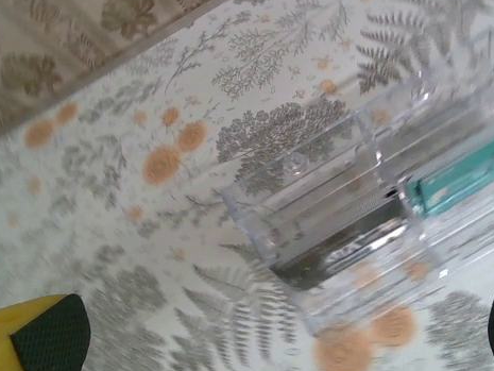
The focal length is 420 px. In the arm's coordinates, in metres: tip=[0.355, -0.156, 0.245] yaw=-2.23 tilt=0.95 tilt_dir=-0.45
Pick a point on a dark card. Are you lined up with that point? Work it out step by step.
Dark card: pixel (344, 246)
Where the gripper would land if it went straight down: (381, 349)
Offset right in the picture ~ -0.010 m
Offset up in the picture ~ 0.060 m
Picture right, in the arm's axes = (cos(yaw), sin(yaw)) = (cos(-2.23), sin(-2.23)) = (-0.612, -0.790)
Picture up, in the arm's axes = (-sin(yaw), cos(yaw)) = (0.790, -0.612)
Move = offset right * picture right + offset up * picture up = -0.010 * (-0.612, -0.790) + 0.060 * (0.790, -0.612) = (0.054, -0.029) m
New position = tip + move = (0.355, -0.156) + (0.054, -0.029) = (0.409, -0.185) m
Length of the move = sqrt(0.054**2 + (-0.029)**2) = 0.061 m
Lined up (within 0.02 m)? 0.061 >= 0.02, so no
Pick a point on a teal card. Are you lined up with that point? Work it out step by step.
Teal card: pixel (477, 166)
Where the gripper would land if it went straight down: (381, 349)
Offset right in the picture ~ 0.079 m
Offset up in the picture ~ 0.103 m
Picture right, in the arm's axes = (cos(yaw), sin(yaw)) = (cos(-2.23), sin(-2.23)) = (-0.612, -0.790)
Picture up, in the arm's axes = (-sin(yaw), cos(yaw)) = (0.790, -0.612)
Move = offset right * picture right + offset up * picture up = 0.079 * (-0.612, -0.790) + 0.103 * (0.790, -0.612) = (0.033, -0.125) m
New position = tip + move = (0.355, -0.156) + (0.033, -0.125) = (0.388, -0.281) m
Length of the move = sqrt(0.033**2 + (-0.125)**2) = 0.129 m
Lined up (within 0.02 m)? 0.129 >= 0.02, so no
